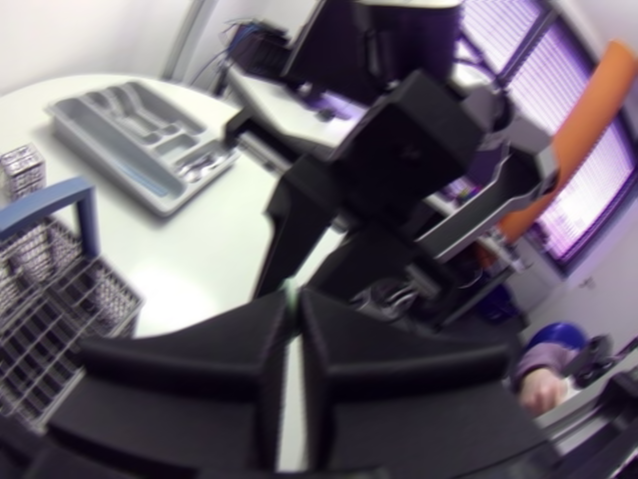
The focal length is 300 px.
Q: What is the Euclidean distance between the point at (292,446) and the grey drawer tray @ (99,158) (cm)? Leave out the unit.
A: 52.9
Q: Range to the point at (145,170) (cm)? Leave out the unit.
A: 47.3
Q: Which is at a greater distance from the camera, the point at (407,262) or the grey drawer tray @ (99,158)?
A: grey drawer tray @ (99,158)
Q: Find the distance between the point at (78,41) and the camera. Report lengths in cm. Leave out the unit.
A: 49.6
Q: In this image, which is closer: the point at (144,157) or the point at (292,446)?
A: point at (292,446)
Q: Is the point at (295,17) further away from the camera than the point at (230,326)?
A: Yep
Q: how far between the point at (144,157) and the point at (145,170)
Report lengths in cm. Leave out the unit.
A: 2.3
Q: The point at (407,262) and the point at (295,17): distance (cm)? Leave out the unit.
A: 219.0
